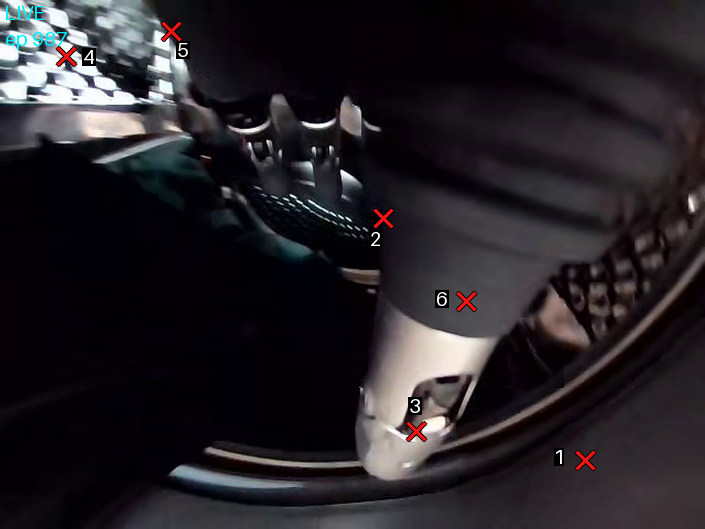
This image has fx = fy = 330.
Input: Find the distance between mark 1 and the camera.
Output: Approx. 0.170m
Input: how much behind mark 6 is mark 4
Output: Approx. 0.217m
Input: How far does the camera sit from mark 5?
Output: Approx. 0.070m
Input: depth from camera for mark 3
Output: Approx. 0.084m
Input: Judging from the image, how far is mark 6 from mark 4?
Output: Approx. 0.394m
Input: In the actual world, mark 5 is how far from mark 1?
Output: Approx. 0.237m
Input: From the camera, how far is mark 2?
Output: Approx. 0.062m
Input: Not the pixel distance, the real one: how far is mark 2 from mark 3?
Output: Approx. 0.055m
